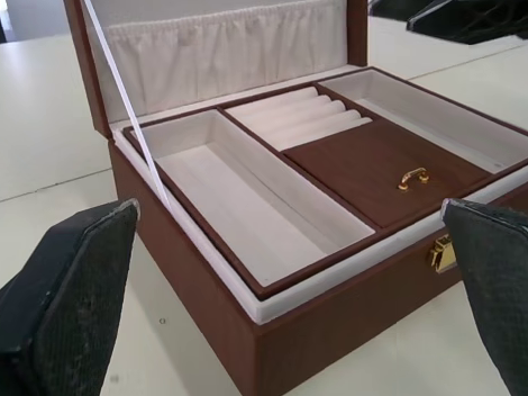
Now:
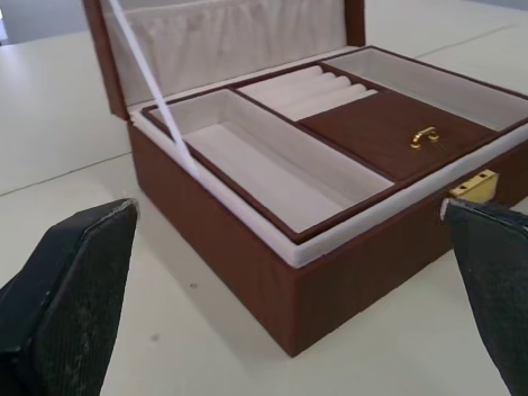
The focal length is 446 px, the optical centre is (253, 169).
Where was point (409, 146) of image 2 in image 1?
[396, 188]
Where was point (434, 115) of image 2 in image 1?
[428, 151]
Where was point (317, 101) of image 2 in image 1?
[307, 128]
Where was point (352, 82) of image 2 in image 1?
[346, 108]
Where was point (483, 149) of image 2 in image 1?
[476, 193]
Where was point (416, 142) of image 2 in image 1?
[404, 183]
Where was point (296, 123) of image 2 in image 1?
[279, 153]
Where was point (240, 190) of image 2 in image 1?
[211, 231]
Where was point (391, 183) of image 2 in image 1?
[372, 231]
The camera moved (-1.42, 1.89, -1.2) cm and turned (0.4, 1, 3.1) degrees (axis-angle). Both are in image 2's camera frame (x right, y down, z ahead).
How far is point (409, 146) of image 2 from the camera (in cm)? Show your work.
In image 1: (396, 188)
Lens distortion: small
Corrected for the turn = (396, 188) rotated by (-0.4, -1, -3.1) degrees = (388, 183)
Parallax in y = 183 - 146 = 37 px
Pixels from centre = 183 - 169 = 14 px
Depth = (focal length × move down - pixels from centre × move ahead) / parallax = (446 × 1.89 - 14 × (-1.2)) / 37 = (842.94 - (-16.8)) / 37 = 859.74 / 37 = 23.2 cm
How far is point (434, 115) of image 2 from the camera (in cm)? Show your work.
In image 1: (428, 151)
Lens distortion: small
Corrected for the turn = (428, 151) rotated by (-0.4, -1, -3.1) degrees = (418, 145)
Parallax in y = 145 - 115 = 30 px
Pixels from centre = 145 - 169 = -24 px
Depth = (focal length × move down - pixels from centre × move ahead) / parallax = (446 × 1.89 - (-24) × (-1.2)) / 30 = (842.94 - 28.8) / 30 = 814.14 / 30 = 27.1 cm
